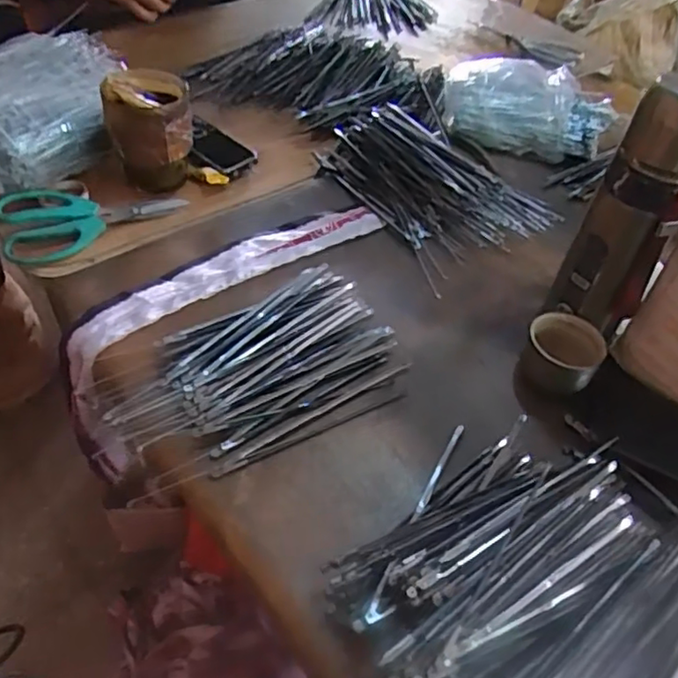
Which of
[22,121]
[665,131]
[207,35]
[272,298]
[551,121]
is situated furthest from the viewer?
[207,35]

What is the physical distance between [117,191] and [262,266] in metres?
0.21

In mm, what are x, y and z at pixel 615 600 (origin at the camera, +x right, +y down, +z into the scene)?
(175, 165, 393)

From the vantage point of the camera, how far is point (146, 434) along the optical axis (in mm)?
475

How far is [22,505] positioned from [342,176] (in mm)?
807

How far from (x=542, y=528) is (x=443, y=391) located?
0.15m

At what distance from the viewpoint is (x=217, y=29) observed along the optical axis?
1018 millimetres

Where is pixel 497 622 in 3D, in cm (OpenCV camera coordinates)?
(9.5, 17.0, 37.2)

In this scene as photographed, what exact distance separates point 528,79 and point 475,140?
12.0 cm

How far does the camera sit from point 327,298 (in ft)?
1.93

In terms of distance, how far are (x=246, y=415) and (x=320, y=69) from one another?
0.61 m

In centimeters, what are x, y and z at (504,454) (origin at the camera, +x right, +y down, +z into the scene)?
(12.8, 9.0, 48.3)

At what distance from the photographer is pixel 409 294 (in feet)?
2.02

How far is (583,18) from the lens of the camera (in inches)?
51.00

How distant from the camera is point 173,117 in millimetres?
629

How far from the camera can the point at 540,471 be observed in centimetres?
46.3

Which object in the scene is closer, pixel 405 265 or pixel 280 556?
pixel 280 556

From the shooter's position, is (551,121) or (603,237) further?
(551,121)

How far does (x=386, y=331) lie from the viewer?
57.2 centimetres

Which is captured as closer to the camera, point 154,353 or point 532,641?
point 532,641

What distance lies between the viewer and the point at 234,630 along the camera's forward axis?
814 mm

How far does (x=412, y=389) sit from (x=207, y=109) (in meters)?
0.53

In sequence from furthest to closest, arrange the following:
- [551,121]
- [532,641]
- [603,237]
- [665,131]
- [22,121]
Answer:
1. [551,121]
2. [22,121]
3. [603,237]
4. [665,131]
5. [532,641]
